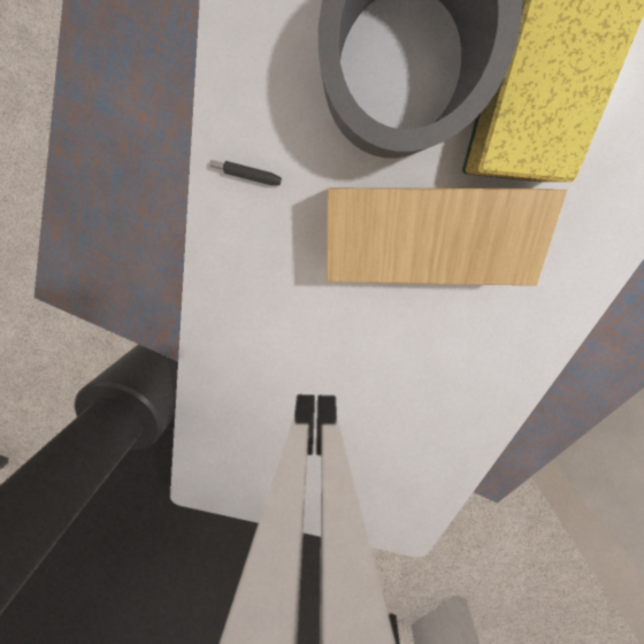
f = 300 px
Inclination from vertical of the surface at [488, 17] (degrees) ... 0 degrees
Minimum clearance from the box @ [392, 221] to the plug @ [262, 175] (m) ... 0.036 m
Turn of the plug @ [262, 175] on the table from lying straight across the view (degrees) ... 13 degrees
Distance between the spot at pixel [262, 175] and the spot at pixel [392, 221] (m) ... 0.098 m
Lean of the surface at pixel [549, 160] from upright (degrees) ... 90 degrees
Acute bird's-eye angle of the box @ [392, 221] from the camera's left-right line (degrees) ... 0 degrees
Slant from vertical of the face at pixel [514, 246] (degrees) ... 90 degrees
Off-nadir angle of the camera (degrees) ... 25 degrees
